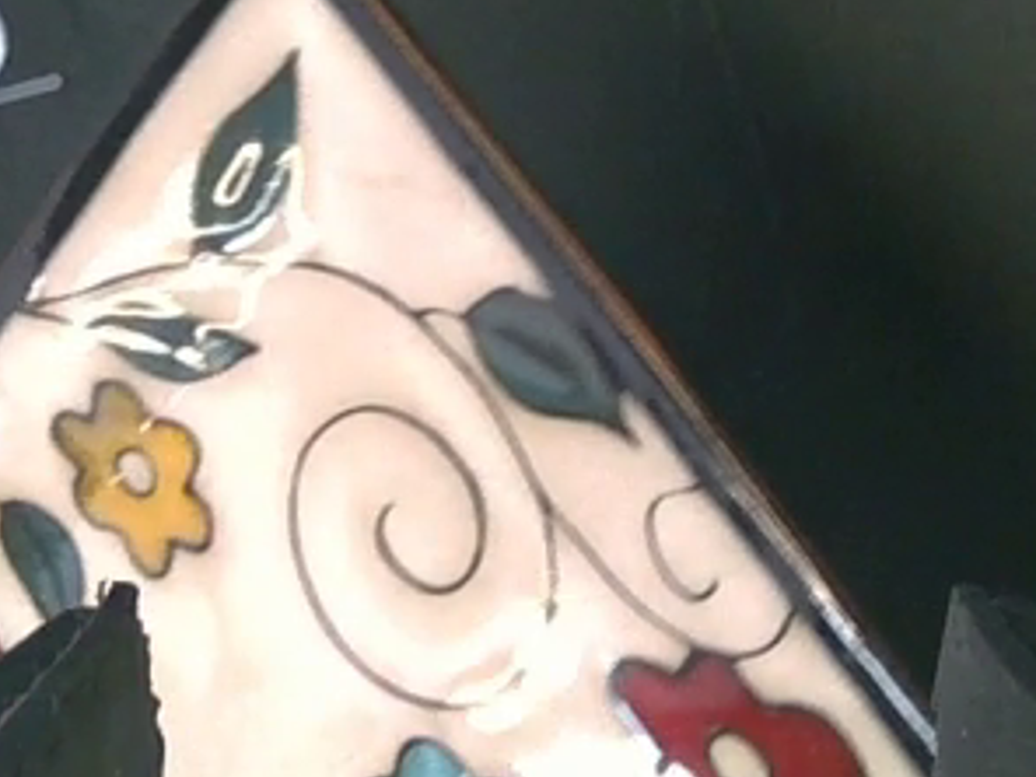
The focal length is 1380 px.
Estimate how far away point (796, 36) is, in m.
0.233
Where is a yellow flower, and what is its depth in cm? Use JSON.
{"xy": [138, 460], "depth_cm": 22.3}
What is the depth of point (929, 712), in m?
0.152
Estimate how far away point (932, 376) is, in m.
0.226
